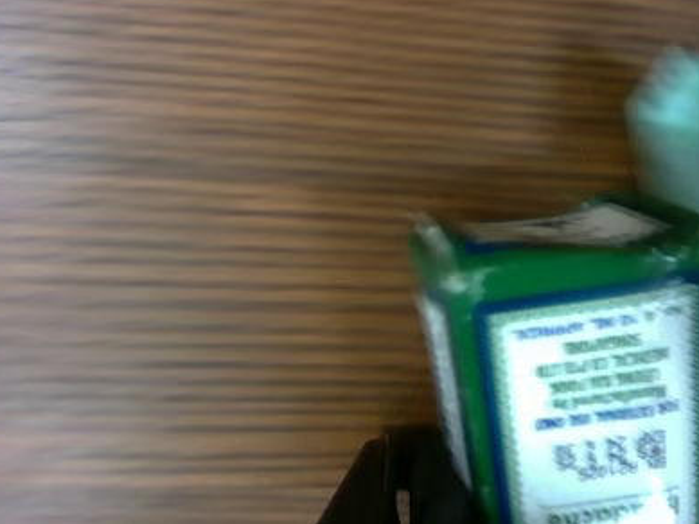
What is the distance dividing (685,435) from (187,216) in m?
0.07

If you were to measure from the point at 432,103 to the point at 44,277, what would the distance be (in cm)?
6.3

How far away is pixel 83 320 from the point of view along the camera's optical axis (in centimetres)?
9.2

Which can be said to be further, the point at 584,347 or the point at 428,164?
the point at 428,164

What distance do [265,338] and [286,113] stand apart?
0.03 metres

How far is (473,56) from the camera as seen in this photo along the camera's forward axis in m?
0.08

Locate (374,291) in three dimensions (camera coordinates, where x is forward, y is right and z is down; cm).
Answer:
(9.0, 0.4, 0.5)

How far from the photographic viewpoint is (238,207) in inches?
3.44

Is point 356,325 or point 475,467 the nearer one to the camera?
point 475,467

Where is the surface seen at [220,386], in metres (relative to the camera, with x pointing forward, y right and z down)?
(0.095, -0.020, 0.020)

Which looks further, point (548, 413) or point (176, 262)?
point (176, 262)

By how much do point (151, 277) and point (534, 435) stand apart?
0.194ft

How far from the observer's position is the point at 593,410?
0.07 meters

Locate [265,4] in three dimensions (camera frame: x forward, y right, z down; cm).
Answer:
(8.0, -1.1, -3.5)

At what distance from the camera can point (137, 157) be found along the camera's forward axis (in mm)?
86

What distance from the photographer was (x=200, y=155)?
8.5 cm

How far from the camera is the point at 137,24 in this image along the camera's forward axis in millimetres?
81

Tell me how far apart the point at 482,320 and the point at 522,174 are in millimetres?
31

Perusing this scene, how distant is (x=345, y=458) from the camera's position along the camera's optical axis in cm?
9.8

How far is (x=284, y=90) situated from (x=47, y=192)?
0.04 m

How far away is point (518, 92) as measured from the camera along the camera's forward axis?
0.08 meters
